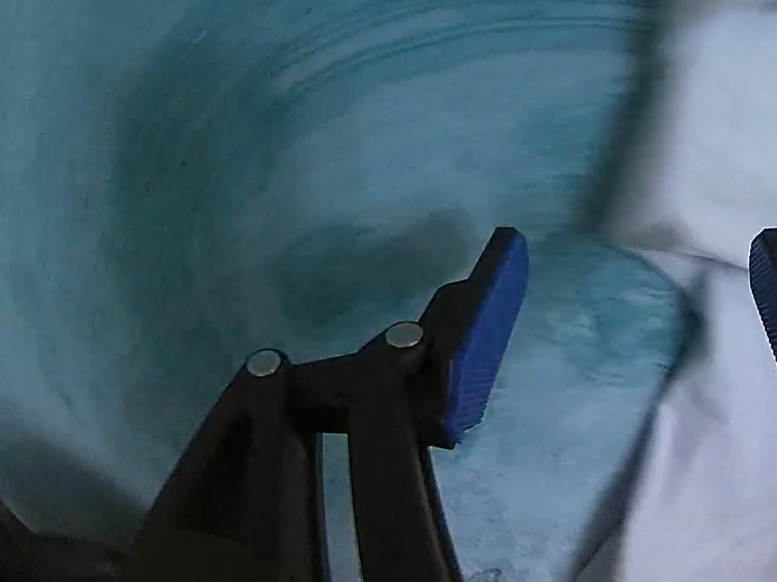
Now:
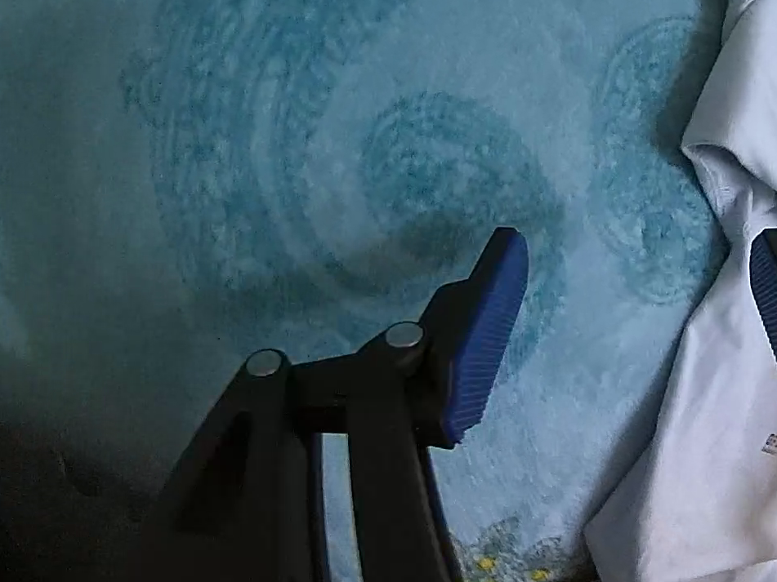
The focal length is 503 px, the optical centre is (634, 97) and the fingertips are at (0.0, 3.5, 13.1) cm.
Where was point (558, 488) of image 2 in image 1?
[538, 546]
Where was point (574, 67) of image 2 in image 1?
[473, 173]
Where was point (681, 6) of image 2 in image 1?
[604, 68]
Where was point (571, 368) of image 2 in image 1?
[528, 449]
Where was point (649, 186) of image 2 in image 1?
[589, 274]
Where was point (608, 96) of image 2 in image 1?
[521, 193]
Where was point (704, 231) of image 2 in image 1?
[667, 307]
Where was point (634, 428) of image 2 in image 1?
[611, 497]
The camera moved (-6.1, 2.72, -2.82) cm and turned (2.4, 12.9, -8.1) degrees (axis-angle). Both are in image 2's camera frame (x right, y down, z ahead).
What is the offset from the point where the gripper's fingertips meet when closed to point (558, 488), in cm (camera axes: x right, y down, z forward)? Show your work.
In image 1: (538, 546)
Lens distortion: too large to triangulate
Depth ≈ 13.9 cm
Right of the camera ≈ -2.7 cm
Down from the camera ≈ 14.1 cm
From the fingertips = (right, down, depth) - fingertips = (-2.7, 14.1, 13.9) - (0.0, 3.5, 13.1) = (-2.7, 10.6, 0.8) cm
Between the fingers? no
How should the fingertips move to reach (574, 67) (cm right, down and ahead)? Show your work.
In image 1: (473, 173)
Lens distortion: small
With the camera's turn undone = (473, 173) rotated by (-2.4, -12.9, 8.1) degrees = (322, 169)
Parallax in x = 322 - 574 = -252 px
Pixels from centre = 322 - 634 = -312 px
Depth = (focal length × move right - pixels from centre × move ahead) / parallax = (503 × (-6.1) - (-312) × (-2.82)) / (-252) = (-3068.3 - 879.84) / (-252) = -3948.14 / (-252) = 15.7 cm
Right of the camera = (x - centre x) × depth / focal length = (574 - 634) × 15.7 / 503 = -1.9 cm
Down from the camera = (y - centre y) × depth / focal length = (67 - 97) × 15.7 / 503 = -0.9 cm
From the fingertips = (right, down, depth) - fingertips = (-1.9, -0.9, 15.7) - (0.0, 3.5, 13.1) = (-1.9, -4.4, 2.6) cm
Between the fingers? no
